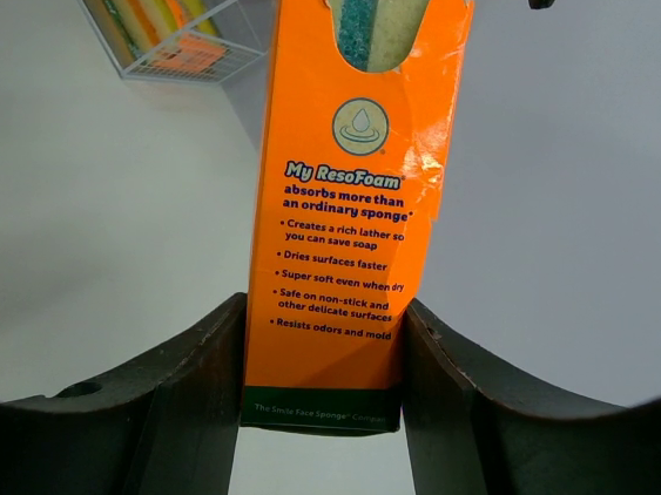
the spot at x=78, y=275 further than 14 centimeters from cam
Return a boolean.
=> true
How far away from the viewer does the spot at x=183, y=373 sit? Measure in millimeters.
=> 83 millimeters
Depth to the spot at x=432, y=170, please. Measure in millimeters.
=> 115 millimeters
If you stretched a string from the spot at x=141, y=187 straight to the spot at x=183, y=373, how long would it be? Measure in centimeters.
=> 34.9 centimeters
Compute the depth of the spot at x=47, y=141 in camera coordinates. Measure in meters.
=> 0.322 meters
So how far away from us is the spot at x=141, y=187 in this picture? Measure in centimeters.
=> 39.5 centimeters
